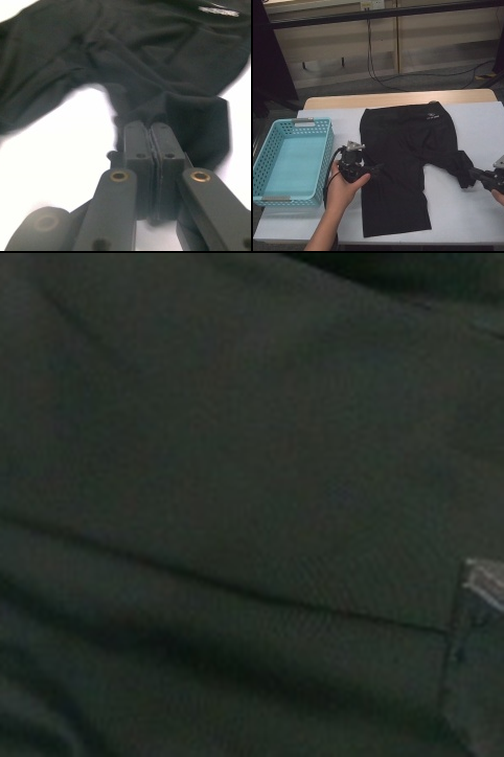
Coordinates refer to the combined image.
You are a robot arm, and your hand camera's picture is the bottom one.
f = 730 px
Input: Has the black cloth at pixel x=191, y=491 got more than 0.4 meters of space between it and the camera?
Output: No.
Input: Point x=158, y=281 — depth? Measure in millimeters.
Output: Close to 200 millimeters.
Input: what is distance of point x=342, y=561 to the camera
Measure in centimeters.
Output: Its depth is about 17.0 centimeters.
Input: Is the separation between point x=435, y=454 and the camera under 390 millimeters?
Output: Yes.
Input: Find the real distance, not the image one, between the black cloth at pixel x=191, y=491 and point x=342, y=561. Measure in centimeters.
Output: About 3.7 centimeters apart.
